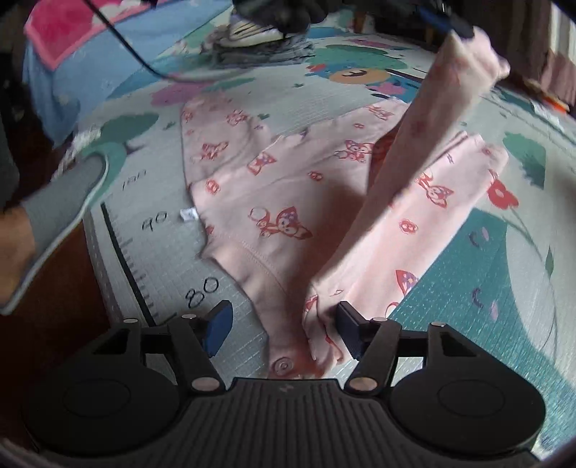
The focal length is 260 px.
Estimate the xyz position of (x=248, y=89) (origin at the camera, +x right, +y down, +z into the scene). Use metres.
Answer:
(-0.063, -0.288, 0.436)

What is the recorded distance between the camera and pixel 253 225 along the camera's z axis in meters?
0.220

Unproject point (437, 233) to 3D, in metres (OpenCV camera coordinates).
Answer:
(0.132, -0.009, 0.202)

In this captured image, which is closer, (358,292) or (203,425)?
(203,425)

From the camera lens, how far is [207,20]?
0.582 metres

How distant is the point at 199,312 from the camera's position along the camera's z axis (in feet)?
0.588

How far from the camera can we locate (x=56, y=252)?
0.238 m

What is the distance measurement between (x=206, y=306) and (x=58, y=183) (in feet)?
0.962

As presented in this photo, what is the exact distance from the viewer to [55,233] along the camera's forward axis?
245 millimetres

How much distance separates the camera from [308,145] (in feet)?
0.953

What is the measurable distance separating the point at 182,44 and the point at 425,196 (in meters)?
0.790

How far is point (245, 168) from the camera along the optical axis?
0.270m

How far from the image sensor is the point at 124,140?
1.227 feet

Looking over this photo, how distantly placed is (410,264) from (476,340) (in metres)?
0.079

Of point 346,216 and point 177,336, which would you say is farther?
point 346,216

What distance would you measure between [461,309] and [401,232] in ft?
0.263

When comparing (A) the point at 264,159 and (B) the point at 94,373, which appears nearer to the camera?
(B) the point at 94,373

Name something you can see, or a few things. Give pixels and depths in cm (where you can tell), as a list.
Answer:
- leg [424,151]
- play mat [503,287]: 16.5 cm
- pink garment [274,201]: 23.8 cm
- grey slipper [61,212]: 25.1 cm
